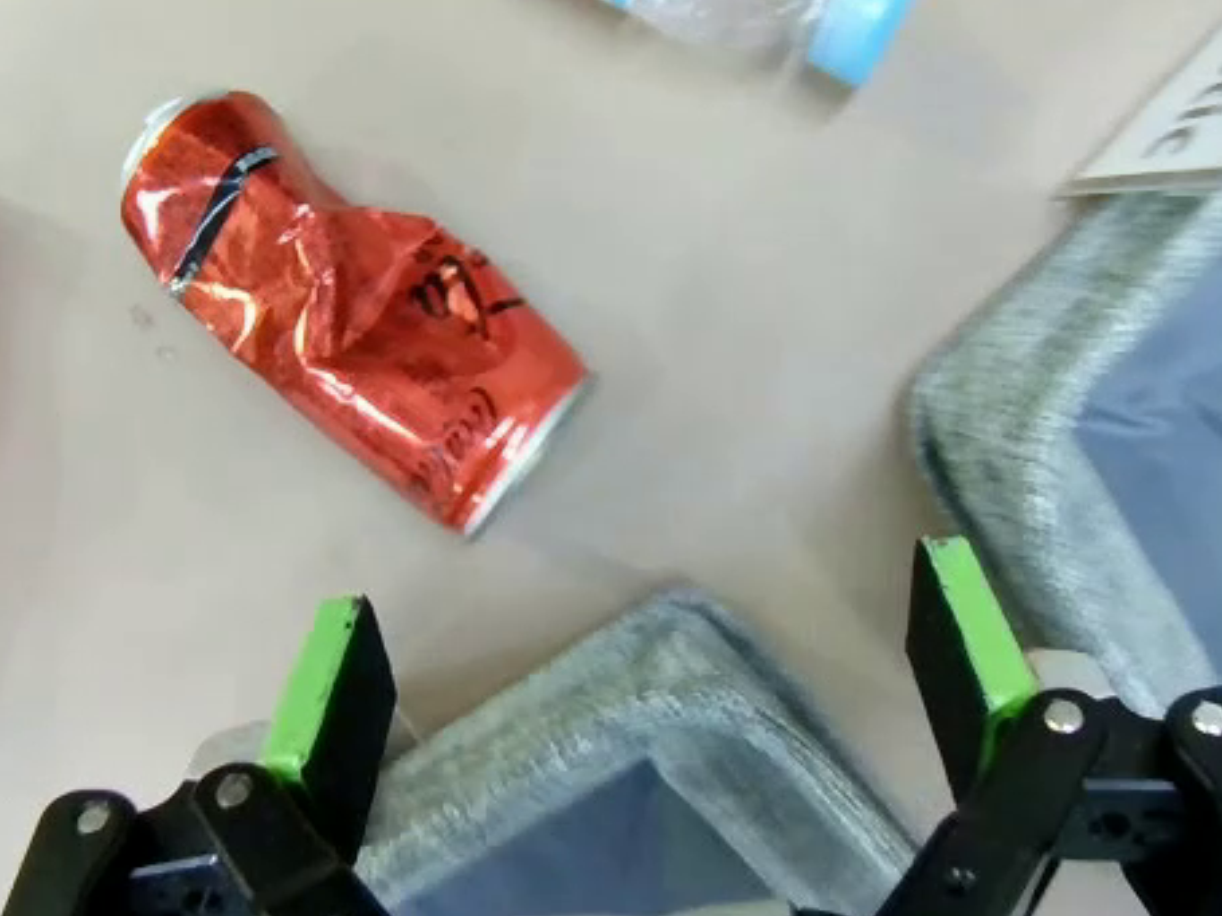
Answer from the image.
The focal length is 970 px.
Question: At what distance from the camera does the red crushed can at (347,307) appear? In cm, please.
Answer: 21.7 centimetres.

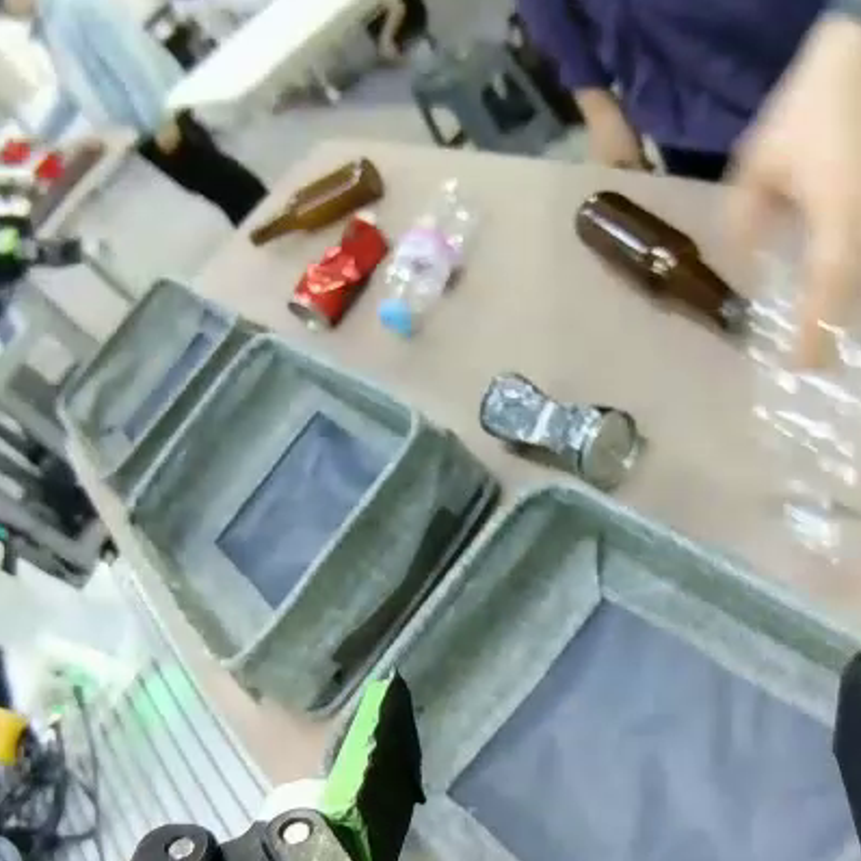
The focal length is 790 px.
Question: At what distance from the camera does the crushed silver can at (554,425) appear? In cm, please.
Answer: 50.8 centimetres.

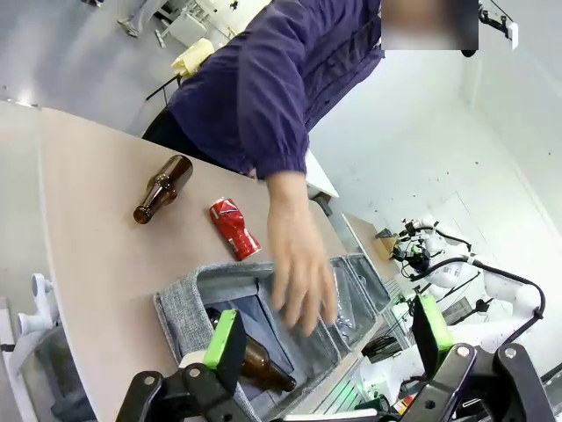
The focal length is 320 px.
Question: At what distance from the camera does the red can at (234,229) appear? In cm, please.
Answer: 60.9 centimetres.

